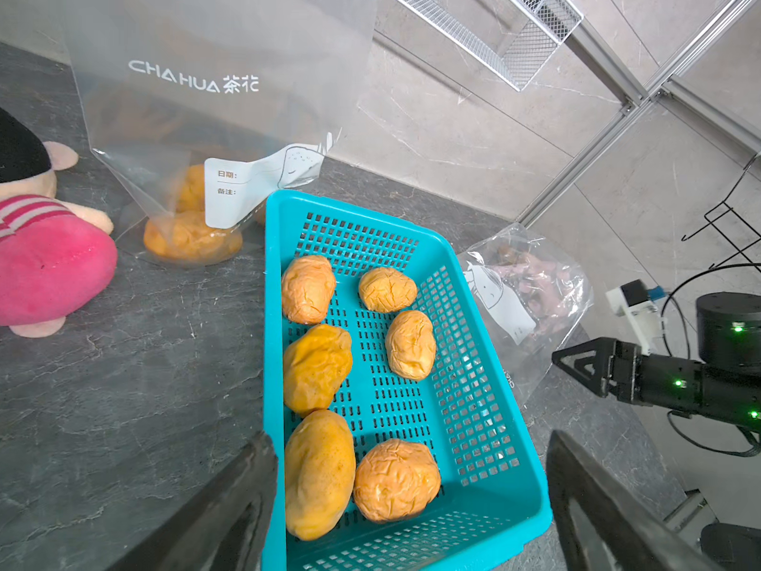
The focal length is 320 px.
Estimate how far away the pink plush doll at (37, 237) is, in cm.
26.7
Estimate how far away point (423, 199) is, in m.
0.755
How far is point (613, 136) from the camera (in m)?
0.866
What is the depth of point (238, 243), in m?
0.365
